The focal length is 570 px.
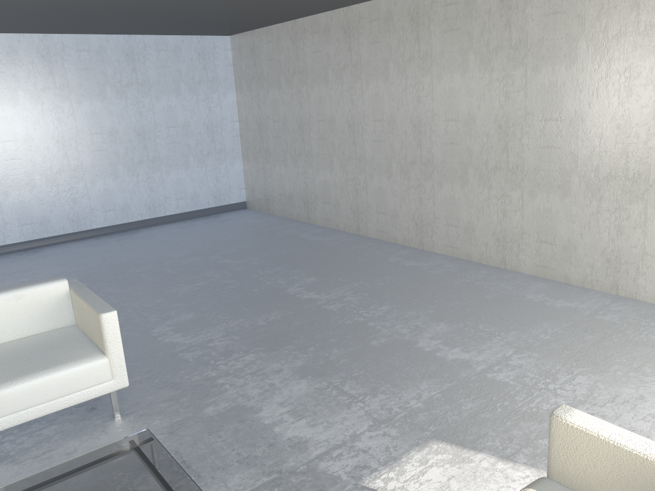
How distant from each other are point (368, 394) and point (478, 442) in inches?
27.2

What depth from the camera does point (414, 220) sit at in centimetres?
588

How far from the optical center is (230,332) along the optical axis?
13.4ft

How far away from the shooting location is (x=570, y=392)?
301cm

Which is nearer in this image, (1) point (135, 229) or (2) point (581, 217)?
(2) point (581, 217)

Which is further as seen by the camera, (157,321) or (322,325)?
(157,321)

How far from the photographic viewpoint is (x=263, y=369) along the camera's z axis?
3496mm

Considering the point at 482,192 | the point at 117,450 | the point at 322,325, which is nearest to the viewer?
the point at 117,450

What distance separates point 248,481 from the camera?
8.12 ft

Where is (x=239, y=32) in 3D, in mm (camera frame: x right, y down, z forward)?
(-1207, -2918, 7782)

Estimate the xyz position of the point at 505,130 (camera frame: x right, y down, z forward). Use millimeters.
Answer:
(1509, -973, 4805)

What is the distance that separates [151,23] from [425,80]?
127 inches

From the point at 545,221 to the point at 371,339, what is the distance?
192 cm

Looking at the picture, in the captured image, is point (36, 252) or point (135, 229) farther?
point (135, 229)

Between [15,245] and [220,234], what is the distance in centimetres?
244

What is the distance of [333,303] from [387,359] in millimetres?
1069

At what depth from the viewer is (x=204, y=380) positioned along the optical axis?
3.40m

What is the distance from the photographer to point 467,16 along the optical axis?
4.87 metres

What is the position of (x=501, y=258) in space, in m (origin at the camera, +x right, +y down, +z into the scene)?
(1.57, 0.12, 5.11)

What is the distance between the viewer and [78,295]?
323 cm

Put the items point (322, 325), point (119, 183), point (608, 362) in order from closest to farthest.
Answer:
1. point (608, 362)
2. point (322, 325)
3. point (119, 183)

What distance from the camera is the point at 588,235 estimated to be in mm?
4409

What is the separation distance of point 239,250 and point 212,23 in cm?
275
